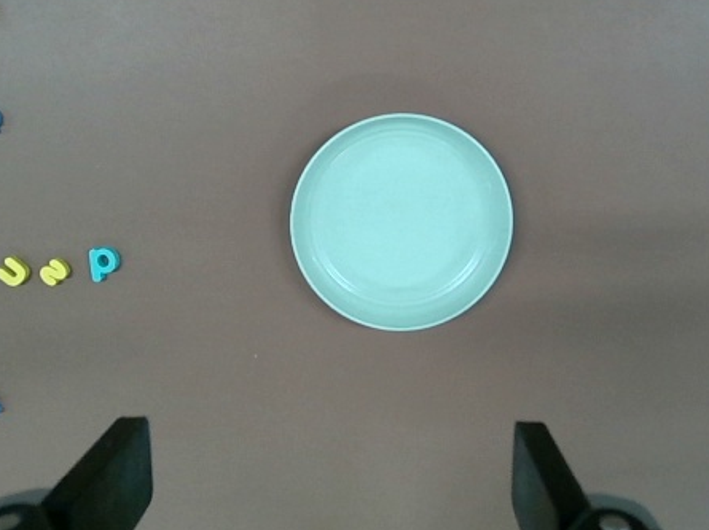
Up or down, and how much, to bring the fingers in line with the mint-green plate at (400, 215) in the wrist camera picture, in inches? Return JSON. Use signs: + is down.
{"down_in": -0.3}

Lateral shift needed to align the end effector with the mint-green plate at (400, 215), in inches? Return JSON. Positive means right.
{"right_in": 1.4}

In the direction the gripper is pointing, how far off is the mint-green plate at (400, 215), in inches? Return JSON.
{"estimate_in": 16.1}

